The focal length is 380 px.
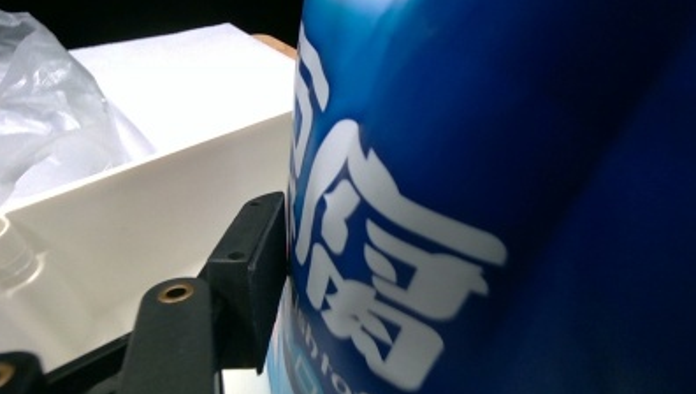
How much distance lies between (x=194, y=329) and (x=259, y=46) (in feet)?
1.73

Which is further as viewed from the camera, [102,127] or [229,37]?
[229,37]

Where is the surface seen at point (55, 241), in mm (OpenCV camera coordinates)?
(-127, 19, 163)

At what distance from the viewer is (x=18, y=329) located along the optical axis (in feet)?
0.48

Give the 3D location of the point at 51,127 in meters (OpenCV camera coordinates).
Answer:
(-0.147, -0.034, 0.186)

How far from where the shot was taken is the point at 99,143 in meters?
0.20

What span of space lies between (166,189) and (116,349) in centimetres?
13.7

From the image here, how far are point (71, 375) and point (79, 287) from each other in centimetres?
14.7

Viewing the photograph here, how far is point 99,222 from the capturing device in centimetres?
17.4

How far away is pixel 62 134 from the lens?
0.612ft

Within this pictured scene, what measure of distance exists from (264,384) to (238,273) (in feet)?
0.43

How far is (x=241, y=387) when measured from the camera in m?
0.18

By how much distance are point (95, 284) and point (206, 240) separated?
59 millimetres

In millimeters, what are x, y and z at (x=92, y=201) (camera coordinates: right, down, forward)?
(-113, 2, 167)

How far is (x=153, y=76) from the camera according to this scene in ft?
1.40

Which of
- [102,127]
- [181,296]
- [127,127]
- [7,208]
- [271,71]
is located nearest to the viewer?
[181,296]

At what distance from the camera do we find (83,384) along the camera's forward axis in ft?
0.20

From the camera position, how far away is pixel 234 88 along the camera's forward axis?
16.64 inches

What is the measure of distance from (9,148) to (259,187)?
0.12 m

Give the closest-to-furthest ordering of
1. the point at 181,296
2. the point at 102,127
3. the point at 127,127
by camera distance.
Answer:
the point at 181,296 < the point at 102,127 < the point at 127,127

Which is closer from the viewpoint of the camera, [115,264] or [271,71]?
[115,264]

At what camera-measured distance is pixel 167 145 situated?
330mm

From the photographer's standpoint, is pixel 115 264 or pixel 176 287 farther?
pixel 115 264
